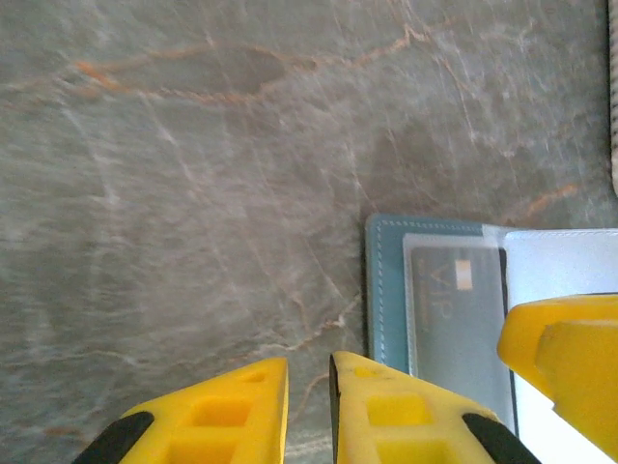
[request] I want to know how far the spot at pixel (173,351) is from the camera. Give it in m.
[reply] 0.097 m
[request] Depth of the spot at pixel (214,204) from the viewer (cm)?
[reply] 10.7 cm
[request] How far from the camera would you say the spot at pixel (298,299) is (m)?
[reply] 0.117 m
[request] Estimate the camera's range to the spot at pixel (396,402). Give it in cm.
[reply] 7.0 cm
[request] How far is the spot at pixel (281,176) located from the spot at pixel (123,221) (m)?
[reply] 0.048 m
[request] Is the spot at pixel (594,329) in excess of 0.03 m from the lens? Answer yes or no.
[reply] yes
